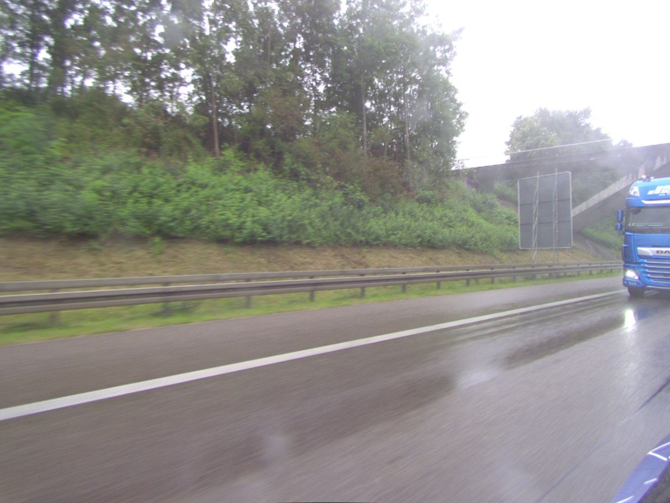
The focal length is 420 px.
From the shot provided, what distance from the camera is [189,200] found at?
14475 millimetres

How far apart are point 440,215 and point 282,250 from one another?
1384 centimetres

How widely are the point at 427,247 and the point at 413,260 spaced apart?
2.46 meters

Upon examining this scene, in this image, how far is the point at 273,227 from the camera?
51.3 feet

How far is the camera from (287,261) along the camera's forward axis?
15.6m

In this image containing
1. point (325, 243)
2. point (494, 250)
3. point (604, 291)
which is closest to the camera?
point (604, 291)

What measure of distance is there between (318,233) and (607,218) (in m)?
48.3

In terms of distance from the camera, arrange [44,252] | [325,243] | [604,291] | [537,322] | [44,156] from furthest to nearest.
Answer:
1. [325,243]
2. [604,291]
3. [44,156]
4. [44,252]
5. [537,322]

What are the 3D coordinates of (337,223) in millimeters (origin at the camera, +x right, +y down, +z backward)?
(104, -1195, -18510)

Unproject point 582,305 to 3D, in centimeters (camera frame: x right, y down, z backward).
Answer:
(656, 138, -1114)

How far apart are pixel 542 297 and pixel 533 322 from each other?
4996mm

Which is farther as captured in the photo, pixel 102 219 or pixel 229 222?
pixel 229 222

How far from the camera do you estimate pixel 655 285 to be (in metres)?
13.5

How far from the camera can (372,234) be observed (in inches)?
777

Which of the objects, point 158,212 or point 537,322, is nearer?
point 537,322

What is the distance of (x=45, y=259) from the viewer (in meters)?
10.7

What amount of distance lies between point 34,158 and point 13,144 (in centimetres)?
173

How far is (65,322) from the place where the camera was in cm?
873

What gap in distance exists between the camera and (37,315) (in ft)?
28.7

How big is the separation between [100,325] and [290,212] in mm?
10230

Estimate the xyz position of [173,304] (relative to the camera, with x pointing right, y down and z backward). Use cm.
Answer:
(-360, 114, -924)

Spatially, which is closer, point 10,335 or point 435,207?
point 10,335

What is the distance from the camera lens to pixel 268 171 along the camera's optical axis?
21.2m
